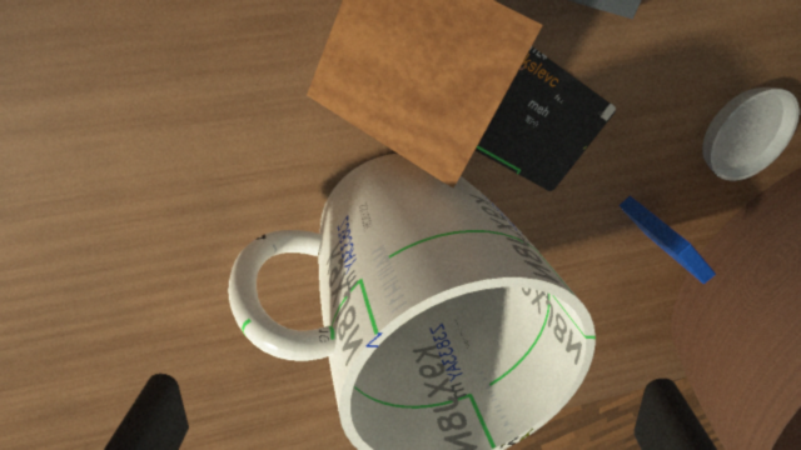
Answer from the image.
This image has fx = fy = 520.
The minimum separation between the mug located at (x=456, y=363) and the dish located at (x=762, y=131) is 137 millimetres.
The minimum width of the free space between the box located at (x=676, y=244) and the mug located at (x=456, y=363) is 88 millimetres.
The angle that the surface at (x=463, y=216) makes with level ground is 88°.
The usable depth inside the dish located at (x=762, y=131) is 7 millimetres.
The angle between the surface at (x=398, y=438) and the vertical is 0°.
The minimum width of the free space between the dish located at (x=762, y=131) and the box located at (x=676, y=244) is 42 millimetres.
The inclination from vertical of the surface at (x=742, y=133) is 90°.
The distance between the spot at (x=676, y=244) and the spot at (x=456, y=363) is 129 millimetres.
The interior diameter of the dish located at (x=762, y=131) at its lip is 51 millimetres.
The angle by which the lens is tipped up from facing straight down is 36°.
